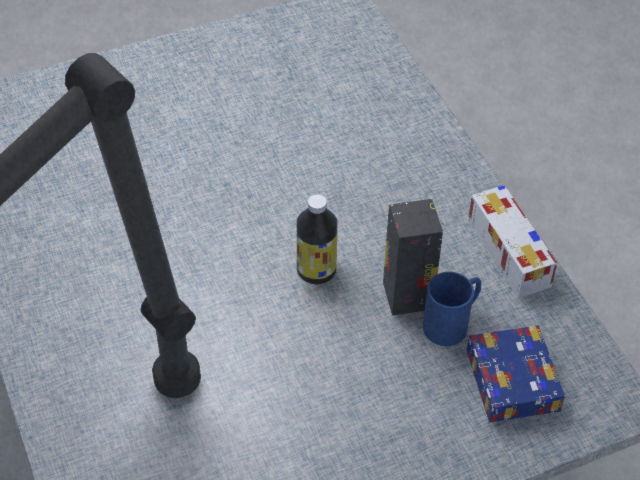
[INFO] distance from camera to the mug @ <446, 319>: 2.00 meters.
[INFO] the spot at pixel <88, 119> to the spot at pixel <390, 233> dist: 0.68 meters.
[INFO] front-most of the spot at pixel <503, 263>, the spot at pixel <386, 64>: The spot at pixel <503, 263>.
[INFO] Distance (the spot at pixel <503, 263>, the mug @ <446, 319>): 0.20 meters.
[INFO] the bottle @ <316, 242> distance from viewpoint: 2.05 meters.
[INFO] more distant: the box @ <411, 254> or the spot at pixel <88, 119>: The box @ <411, 254>.
